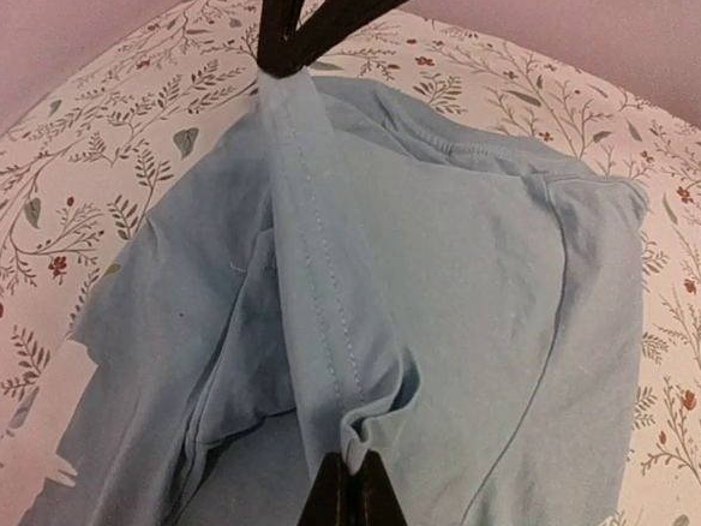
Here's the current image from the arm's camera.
1. I need the actual distance from pixel 603,402 to pixel 114,335, not the on-screen one.
Roughly 9.1 inches.
2. What is the distance between the camera and pixel 115,33?
Roughly 14.4 inches.
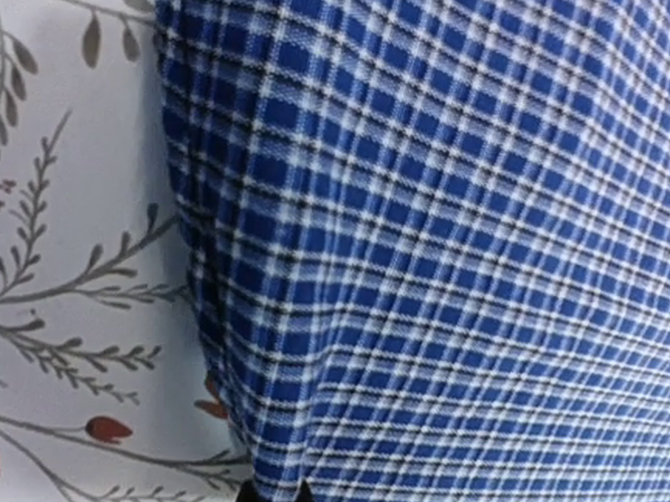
3. I need the actual distance from pixel 614,386 to pixel 554,203, not the on-screen one.
Roughly 2.1 inches.
4. What is the distance between the camera and pixel 540,434?
Roughly 4.3 inches.
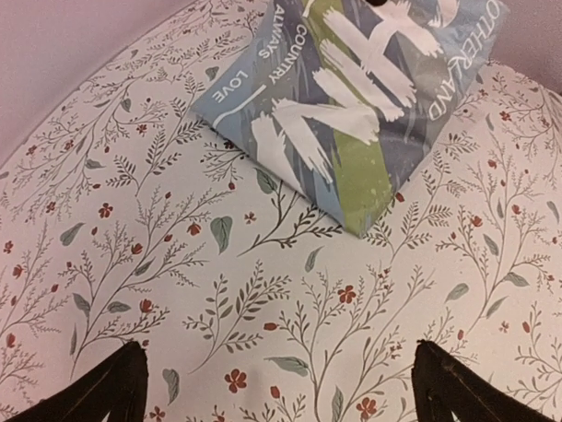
5. I need the actual distance from pixel 233,75 to pixel 412,294, not the on-screen one.
Roughly 10.8 inches.
6. What is the distance between the camera and pixel 64,236?
Roughly 10.4 inches.
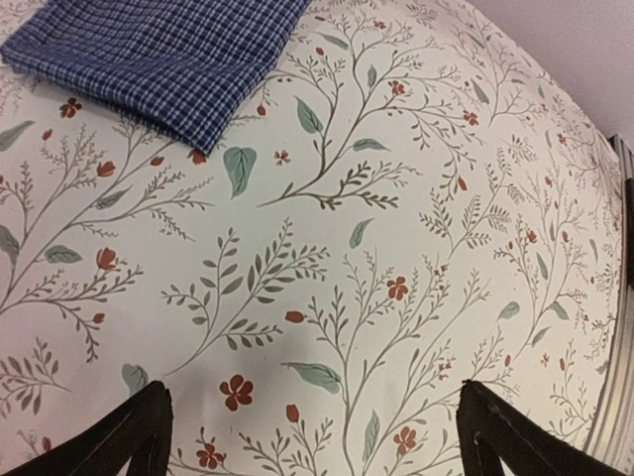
7. I need the actual distance from pixel 232,57 to pixel 264,138, not the on-screen one.
Roughly 2.6 inches.
8. What is the distance between the camera and pixel 302,94?
Roughly 8.7 inches.
